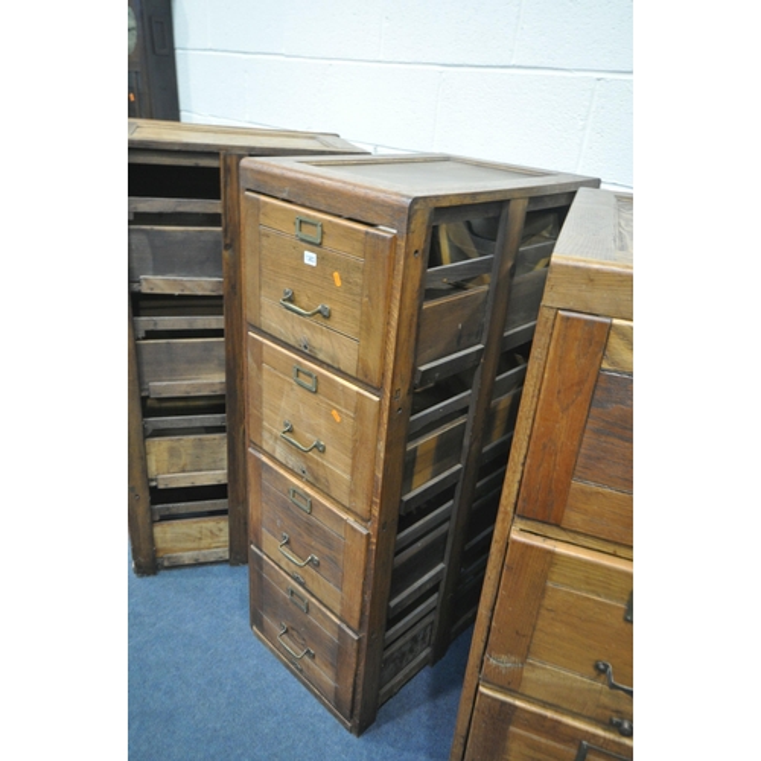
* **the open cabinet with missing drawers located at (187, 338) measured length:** 3.9 ft
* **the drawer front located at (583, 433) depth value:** 3.9 ft
